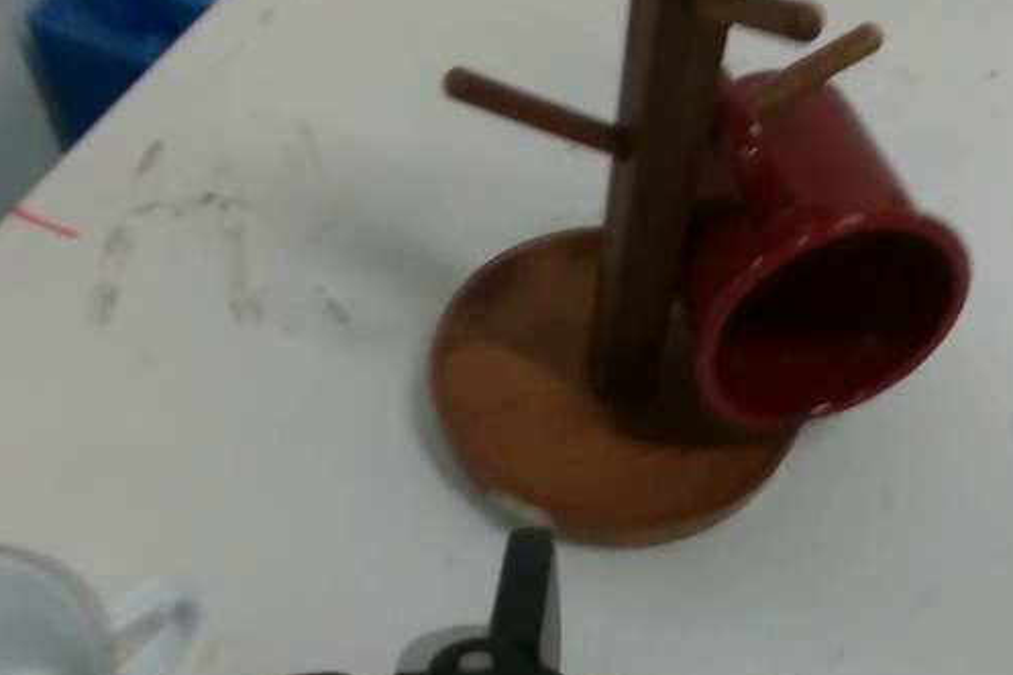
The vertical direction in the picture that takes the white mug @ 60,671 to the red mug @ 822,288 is up.
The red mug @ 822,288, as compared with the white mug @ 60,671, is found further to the right in the image.
